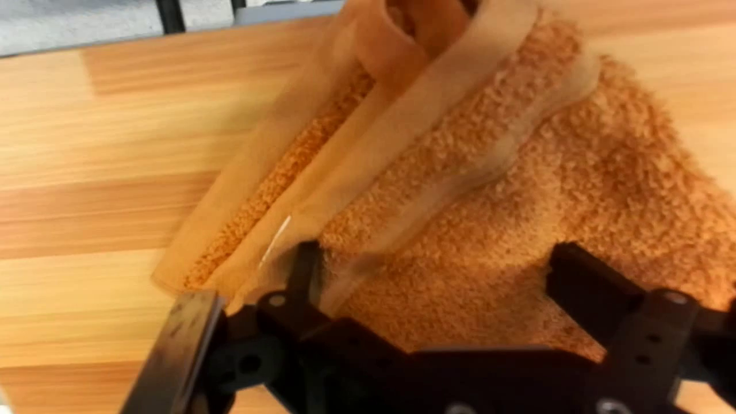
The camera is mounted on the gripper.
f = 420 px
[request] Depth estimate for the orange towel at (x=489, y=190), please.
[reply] Around 13.9cm
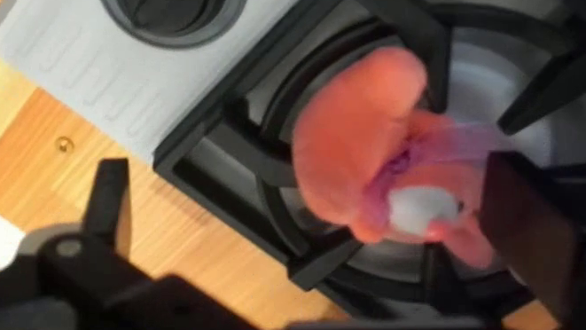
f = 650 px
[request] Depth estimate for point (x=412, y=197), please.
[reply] Around 18.7cm
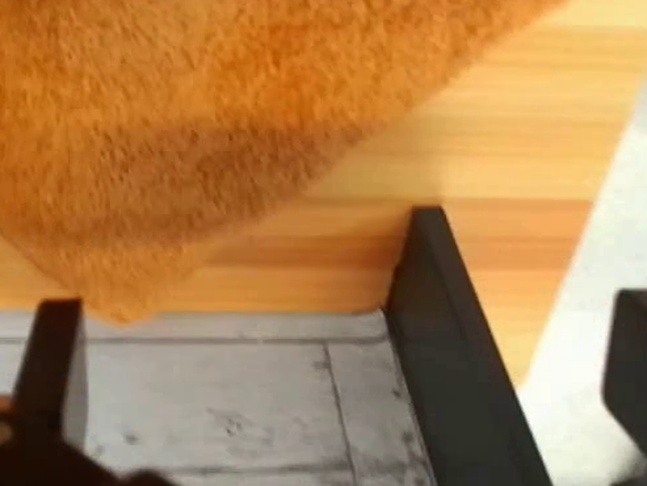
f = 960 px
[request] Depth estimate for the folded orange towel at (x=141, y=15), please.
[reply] Around 23.4cm
